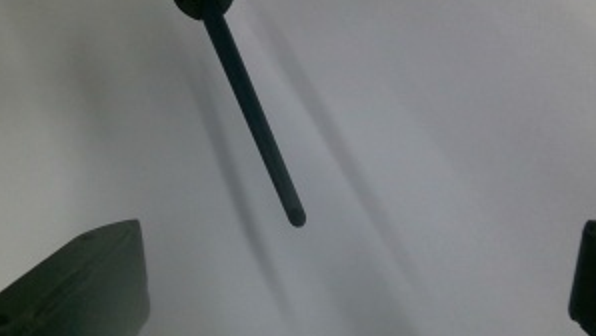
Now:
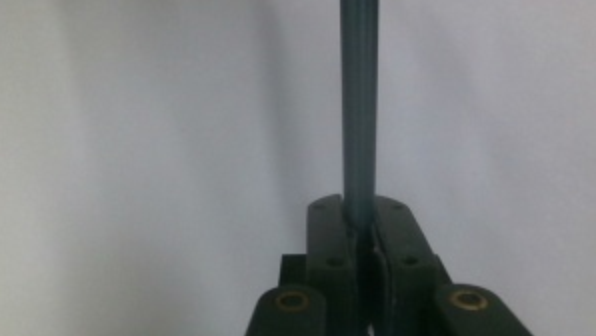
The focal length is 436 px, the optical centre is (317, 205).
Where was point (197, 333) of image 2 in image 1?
[170, 329]
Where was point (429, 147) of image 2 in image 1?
[348, 158]
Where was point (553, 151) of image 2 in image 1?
[446, 150]
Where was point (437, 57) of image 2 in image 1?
[348, 86]
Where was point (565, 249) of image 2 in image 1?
[462, 225]
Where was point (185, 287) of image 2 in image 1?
[157, 293]
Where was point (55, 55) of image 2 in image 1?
[30, 115]
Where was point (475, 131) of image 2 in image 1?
[383, 141]
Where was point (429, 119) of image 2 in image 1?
[346, 136]
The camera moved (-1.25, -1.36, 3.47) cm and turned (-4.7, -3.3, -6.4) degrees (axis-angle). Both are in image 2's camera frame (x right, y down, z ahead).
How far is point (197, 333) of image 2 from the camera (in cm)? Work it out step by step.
Match in image 1: (170, 329)
Lens distortion: small
With the camera's turn undone = (170, 329) rotated by (4.7, 3.3, 6.4) degrees = (189, 274)
Disparity in y = 274 - 333 = -59 px
Pixels from centre = 274 - 205 = 69 px
Depth = (focal length * move down - pixels from centre * move ahead) / disparity = (436 * (-1.36) - 69 * 3.47) / (-59) = (-592.96 - 239.43) / (-59) = -832.39 / (-59) = 14.1 cm
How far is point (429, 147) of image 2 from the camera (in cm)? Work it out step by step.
Match in image 1: (348, 158)
Lens distortion: small
With the camera's turn undone = (348, 158) rotated by (4.7, 3.3, 6.4) degrees = (381, 126)
Disparity in x = 381 - 429 = -48 px
Pixels from centre = 381 - 317 = 64 px
Depth = (focal length * move right - pixels from centre * move ahead) / disparity = (436 * (-1.25) - 64 * 3.47) / (-48) = (-545 - 222.08) / (-48) = -767.08 / (-48) = 16.0 cm
